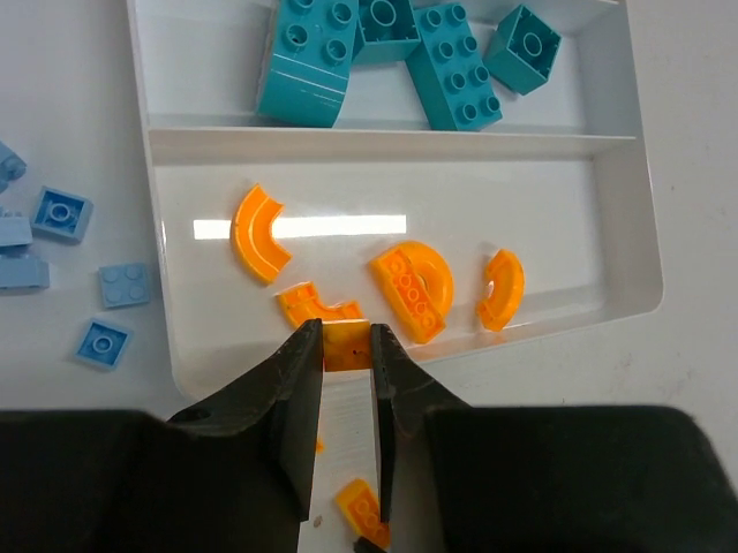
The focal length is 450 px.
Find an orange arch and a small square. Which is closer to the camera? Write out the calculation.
Orange arch: pixel (260, 254), depth ≈ 19.4 cm
Small square: pixel (123, 282), depth ≈ 17.3 cm
Comparison: 17.3 < 19.4
Answer: small square
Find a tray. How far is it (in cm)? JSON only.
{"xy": [549, 184], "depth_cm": 27.3}
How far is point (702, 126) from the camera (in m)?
0.338
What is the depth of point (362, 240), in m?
0.223
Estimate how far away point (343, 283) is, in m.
0.218
